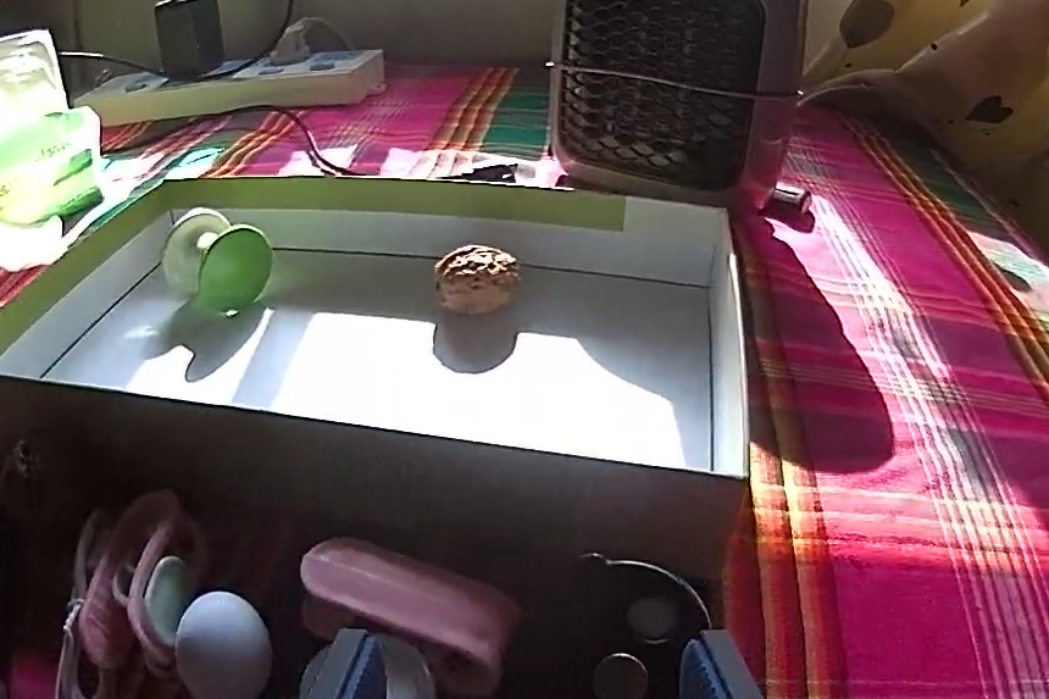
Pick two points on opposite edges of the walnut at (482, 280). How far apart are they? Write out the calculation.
Real size ≈ 2.9 cm
Edge pixels: (436, 280), (520, 280)
Size in the image = 520 - 436 = 84 px
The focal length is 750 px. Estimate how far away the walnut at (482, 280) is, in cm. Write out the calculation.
Depth = focal length * real size / size in the image = 750 * 2.9 / 84 = 25.9 cm
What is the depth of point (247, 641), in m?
0.146
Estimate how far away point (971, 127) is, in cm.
48.1
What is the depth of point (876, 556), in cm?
18.8
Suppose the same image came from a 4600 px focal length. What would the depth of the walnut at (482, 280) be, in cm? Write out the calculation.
Depth = focal length * real size / size in the image = 4600 * 2.9 / 84 = 158.8 cm
